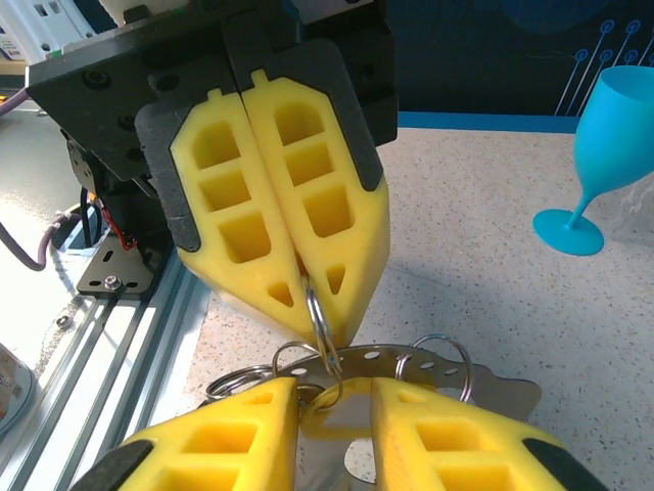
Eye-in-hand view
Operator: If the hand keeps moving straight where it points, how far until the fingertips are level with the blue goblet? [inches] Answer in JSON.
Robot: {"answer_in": 10.7}
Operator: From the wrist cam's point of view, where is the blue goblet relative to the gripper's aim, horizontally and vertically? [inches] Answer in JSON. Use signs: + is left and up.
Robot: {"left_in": -9.3, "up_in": 0.3}
